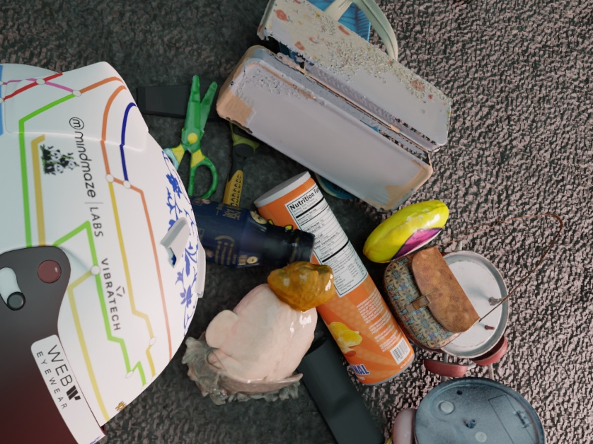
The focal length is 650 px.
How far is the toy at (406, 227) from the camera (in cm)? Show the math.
Edges: (364, 255), (447, 206)
Actual span across the view ≈ 9.7 cm
Apparent span = √((447 - 364)² + (255 - 206)²) = 96 px
Depth = focal length · actual span / apparent span = 650 · 9.7 / 96 = 65.7 cm
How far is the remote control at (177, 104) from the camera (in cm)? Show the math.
Edges: (135, 96), (215, 103)
Actual span across the view ≈ 8.0 cm
Apparent span = √((215 - 135)² + (103 - 96)²) = 80 px
Depth = focal length · actual span / apparent span = 650 · 8.0 / 80 = 65.0 cm
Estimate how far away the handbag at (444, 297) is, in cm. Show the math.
Edges: (386, 295), (563, 224)
Actual span across the view ≈ 18.6 cm
Apparent span = √((563 - 386)² + (295 - 224)²) = 191 px
Depth = focal length · actual span / apparent span = 650 · 18.6 / 191 = 63.3 cm
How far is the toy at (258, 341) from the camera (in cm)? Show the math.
Edges: (193, 381), (333, 271)
Actual span across the view ≈ 16.0 cm
Apparent span = √((333 - 193)² + (381 - 271)²) = 178 px
Depth = focal length · actual span / apparent span = 650 · 16.0 / 178 = 58.4 cm
